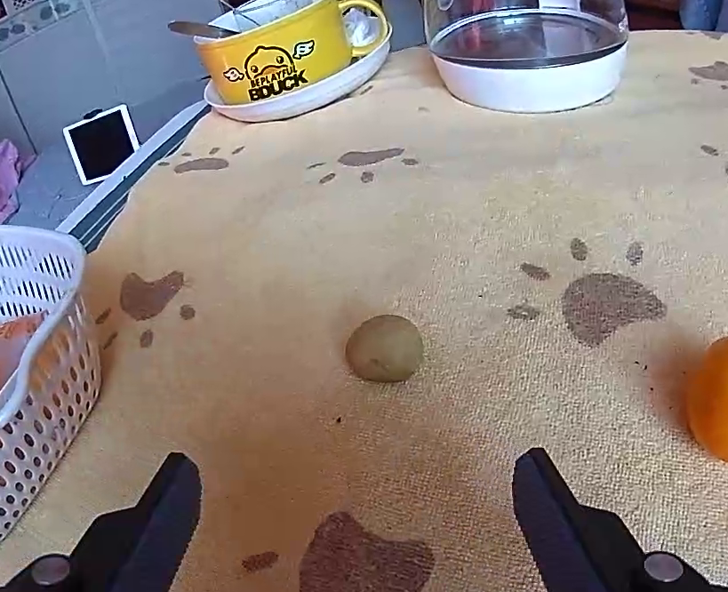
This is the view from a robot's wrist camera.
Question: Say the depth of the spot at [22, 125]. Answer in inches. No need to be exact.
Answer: The spot at [22, 125] sits 118 inches from the camera.

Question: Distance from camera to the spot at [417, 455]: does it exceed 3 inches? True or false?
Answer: true

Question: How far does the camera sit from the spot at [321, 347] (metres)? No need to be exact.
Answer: Along the camera's viewing axis, the spot at [321, 347] is 0.23 metres out.

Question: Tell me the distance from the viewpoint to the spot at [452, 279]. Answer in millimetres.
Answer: Seen from the camera, the spot at [452, 279] lies at a depth of 244 millimetres.

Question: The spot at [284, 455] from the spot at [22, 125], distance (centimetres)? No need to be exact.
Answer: The Euclidean distance from the spot at [284, 455] to the spot at [22, 125] measures 378 centimetres.

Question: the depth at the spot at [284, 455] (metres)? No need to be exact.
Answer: The spot at [284, 455] has a depth from the camera of 0.19 metres.

